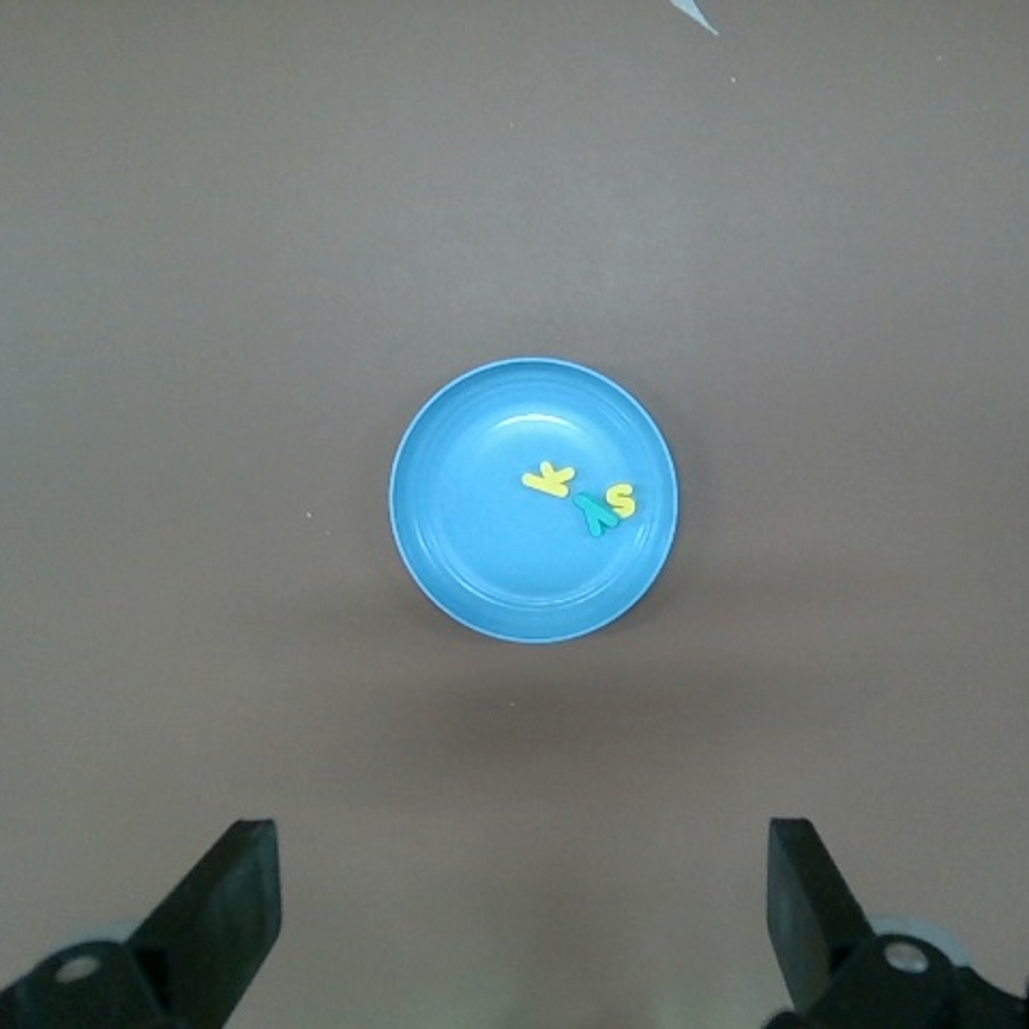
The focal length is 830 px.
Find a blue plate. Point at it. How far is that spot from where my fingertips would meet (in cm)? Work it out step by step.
Where the fingertips would meet: at (526, 837), depth: about 16.4 cm
Blue plate: at (532, 472), depth: about 58.1 cm
Ahead = object depth - fingertip depth = 58.1 - 16.4 = 41.7 cm
Right of the fingertips: about -2.2 cm
Down from the fingertips: about -9.8 cm
Straight-line distance = sqrt(ahead^2 + right^2 + down^2) = sqrt(41.7^2 + (-2.2)^2 + (-9.8)^2) = 42.9 cm
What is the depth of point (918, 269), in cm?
56.7
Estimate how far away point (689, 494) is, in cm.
59.1
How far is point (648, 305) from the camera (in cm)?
57.1
